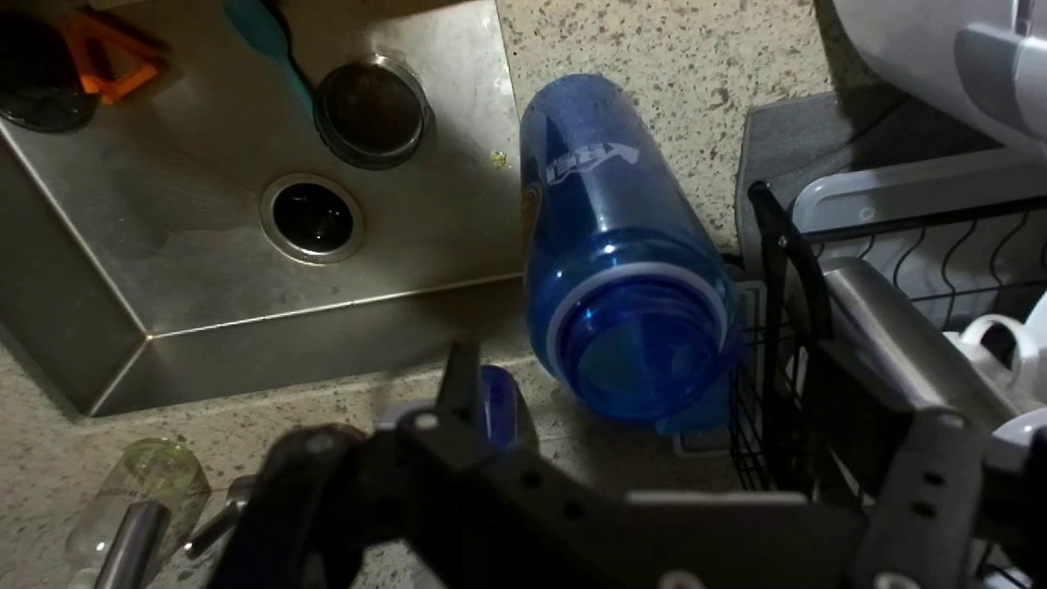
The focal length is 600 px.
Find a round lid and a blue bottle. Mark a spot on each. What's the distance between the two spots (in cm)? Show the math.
Round lid: at (641, 328), depth ≈ 23.2 cm
Blue bottle: at (631, 291), depth ≈ 23.4 cm
Difference in the image plane ≈ 1.5 cm
Depth difference = 23.4 - 23.2 = 0.2 cm
Total distance = √(difference in the image plane² + depth difference²) = √(1.5² + 0.2²) = 1.5 cm
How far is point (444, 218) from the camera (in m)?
0.686
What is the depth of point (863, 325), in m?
0.426
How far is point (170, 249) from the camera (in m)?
0.695
